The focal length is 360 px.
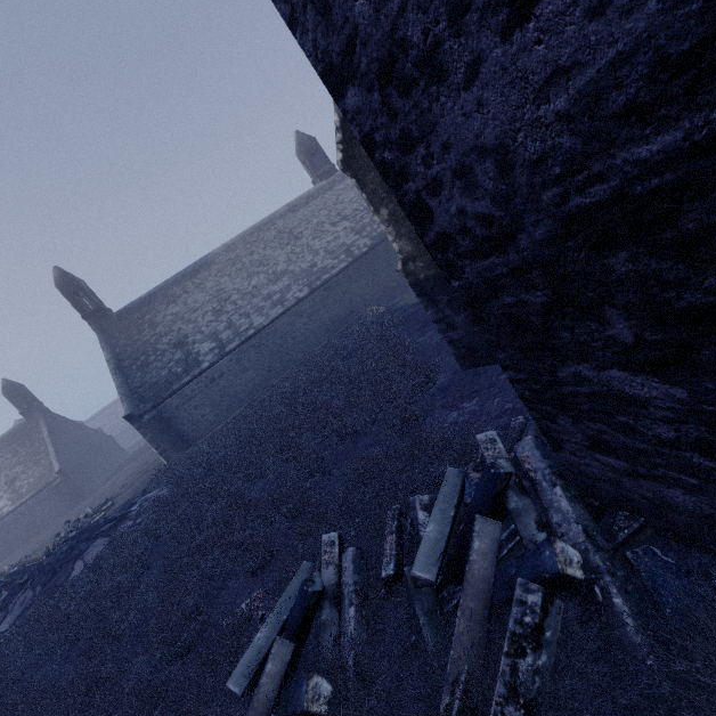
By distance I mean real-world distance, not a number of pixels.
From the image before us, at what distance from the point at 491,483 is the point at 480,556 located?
60cm

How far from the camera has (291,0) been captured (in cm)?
202

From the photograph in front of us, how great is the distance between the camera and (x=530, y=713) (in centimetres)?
185

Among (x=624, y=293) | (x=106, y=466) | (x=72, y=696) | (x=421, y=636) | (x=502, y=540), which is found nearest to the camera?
(x=624, y=293)

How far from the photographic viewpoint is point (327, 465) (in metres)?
6.40

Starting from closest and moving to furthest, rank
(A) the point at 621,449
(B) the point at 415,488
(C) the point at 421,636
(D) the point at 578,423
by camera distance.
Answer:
(A) the point at 621,449 → (D) the point at 578,423 → (C) the point at 421,636 → (B) the point at 415,488

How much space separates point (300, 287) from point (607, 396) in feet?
67.9

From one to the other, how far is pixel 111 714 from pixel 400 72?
6.22m

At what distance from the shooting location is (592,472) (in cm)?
266

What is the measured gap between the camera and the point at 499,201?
1.80 metres

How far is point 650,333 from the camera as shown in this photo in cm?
162

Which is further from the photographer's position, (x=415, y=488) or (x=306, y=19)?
(x=415, y=488)

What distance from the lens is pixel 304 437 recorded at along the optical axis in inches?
296

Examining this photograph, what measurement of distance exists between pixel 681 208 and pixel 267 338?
20483 mm

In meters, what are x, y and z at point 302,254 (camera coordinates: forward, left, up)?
(23.44, 3.58, 6.61)

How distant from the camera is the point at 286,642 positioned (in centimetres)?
294

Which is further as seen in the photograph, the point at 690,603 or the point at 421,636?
the point at 421,636

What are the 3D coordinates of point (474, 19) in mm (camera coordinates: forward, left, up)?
(1373, -435, 1260)

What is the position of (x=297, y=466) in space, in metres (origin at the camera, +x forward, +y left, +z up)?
(6.72, 1.13, -2.02)

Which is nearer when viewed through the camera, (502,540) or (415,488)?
(502,540)

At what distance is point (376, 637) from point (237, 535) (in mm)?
3736

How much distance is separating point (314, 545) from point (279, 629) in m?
1.13

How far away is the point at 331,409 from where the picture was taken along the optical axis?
8636 millimetres
